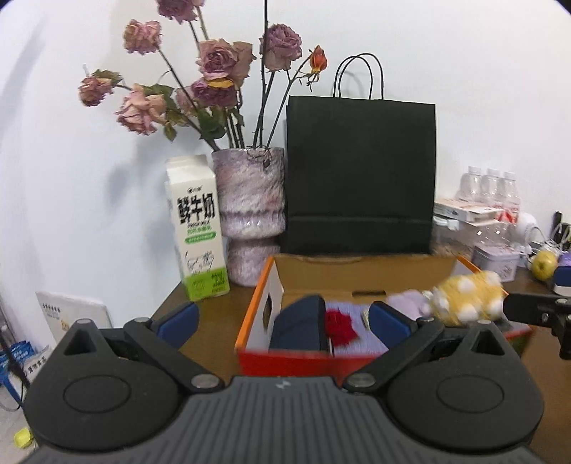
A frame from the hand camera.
What gripper opening do I need for the milk carton seen at <198, 228>?
A: 3.8 centimeters B: 1.0 centimeters C: 7.4 centimeters D: 1.9 centimeters

C: 7.4 centimeters

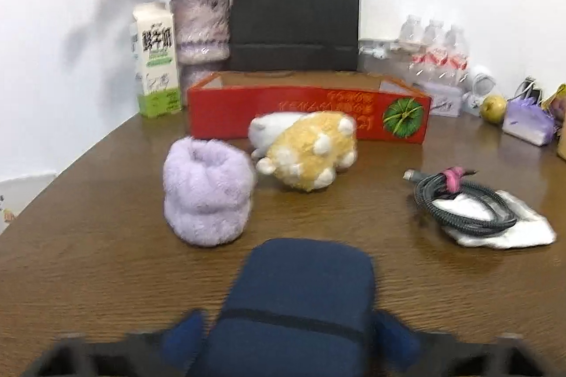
What gripper opening do I need for the lilac fluffy slipper seen at <205, 197>?
A: 6.1 centimeters B: 0.7 centimeters C: 1.4 centimeters D: 3.0 centimeters

A: 6.1 centimeters

